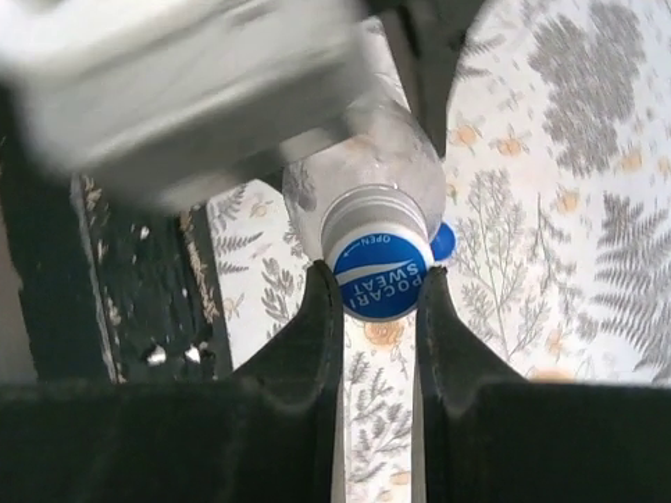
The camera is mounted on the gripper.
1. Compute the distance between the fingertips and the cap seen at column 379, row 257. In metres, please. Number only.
0.013
